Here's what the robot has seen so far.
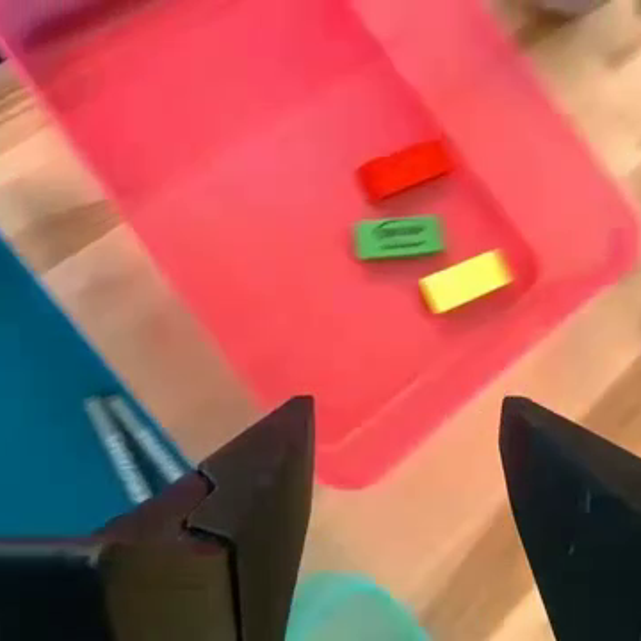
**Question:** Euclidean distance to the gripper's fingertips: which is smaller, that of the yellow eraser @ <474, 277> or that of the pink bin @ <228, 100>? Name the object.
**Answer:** yellow eraser

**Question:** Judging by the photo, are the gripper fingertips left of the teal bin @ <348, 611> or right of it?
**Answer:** right

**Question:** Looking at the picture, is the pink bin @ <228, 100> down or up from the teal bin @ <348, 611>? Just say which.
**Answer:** up

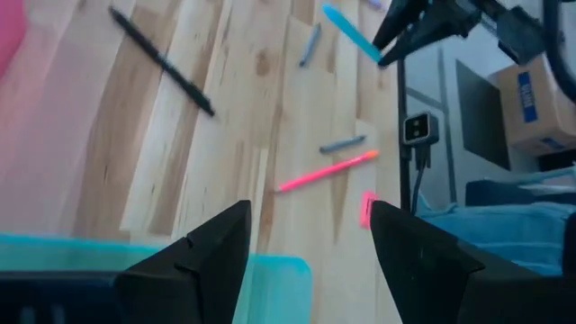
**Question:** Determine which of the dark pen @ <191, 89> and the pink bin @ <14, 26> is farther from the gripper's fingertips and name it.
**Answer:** pink bin

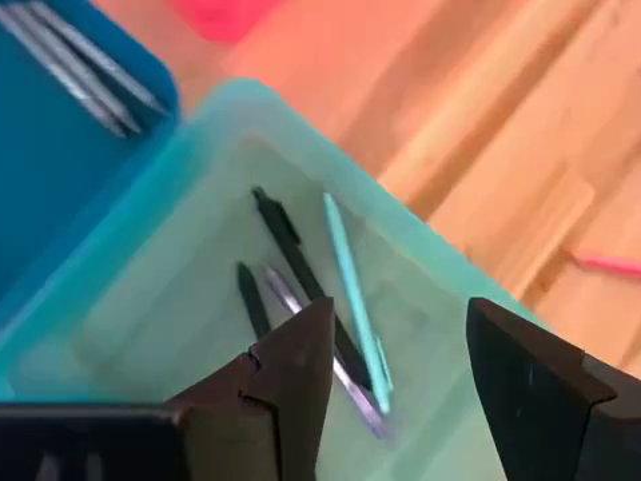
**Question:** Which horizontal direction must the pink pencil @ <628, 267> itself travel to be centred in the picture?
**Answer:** left

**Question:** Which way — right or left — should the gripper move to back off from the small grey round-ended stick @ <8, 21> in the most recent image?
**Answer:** right

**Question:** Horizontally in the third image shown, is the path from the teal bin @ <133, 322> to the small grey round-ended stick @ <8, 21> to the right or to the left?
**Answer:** left

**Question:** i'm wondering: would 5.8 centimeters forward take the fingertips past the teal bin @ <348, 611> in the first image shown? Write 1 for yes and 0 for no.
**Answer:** 0

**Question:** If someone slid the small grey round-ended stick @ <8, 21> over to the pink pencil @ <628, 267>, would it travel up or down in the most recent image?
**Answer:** down

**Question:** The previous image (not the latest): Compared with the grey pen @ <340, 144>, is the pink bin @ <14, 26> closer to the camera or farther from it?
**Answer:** closer

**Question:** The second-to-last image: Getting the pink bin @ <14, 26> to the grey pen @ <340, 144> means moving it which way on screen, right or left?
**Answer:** right

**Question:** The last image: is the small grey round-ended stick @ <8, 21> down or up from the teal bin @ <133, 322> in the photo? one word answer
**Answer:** up

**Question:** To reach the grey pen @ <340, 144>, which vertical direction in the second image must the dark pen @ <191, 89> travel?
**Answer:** down

